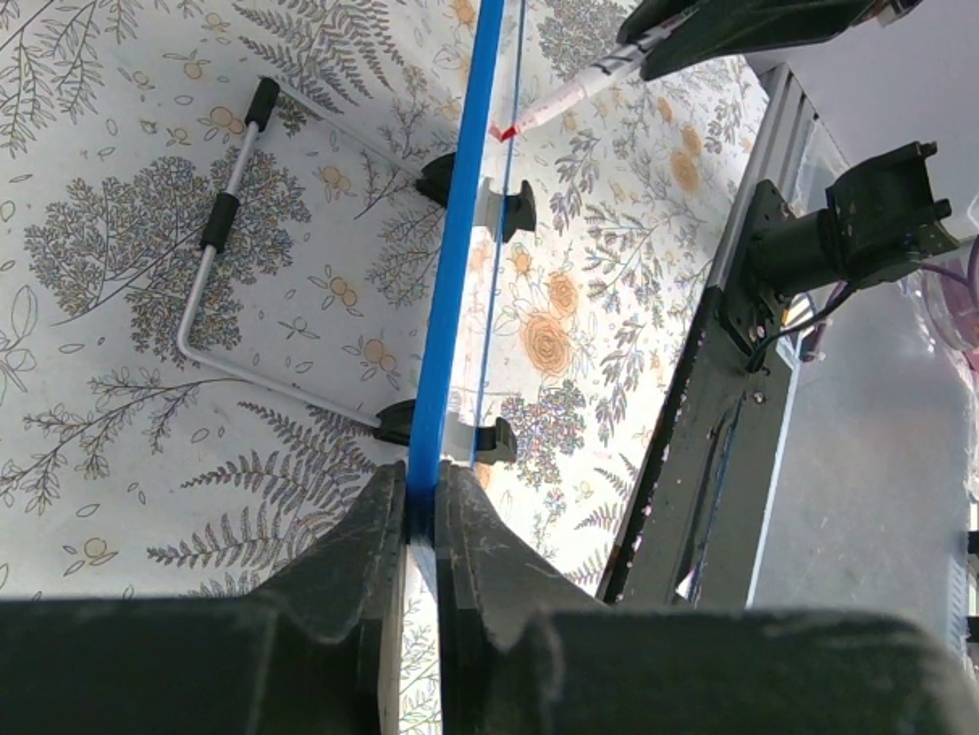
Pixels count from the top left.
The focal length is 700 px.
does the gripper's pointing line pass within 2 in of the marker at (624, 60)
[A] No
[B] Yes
A
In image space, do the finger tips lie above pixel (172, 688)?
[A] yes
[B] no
A
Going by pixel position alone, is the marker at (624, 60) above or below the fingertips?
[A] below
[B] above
B
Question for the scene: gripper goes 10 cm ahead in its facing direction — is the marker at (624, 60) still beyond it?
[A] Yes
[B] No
A
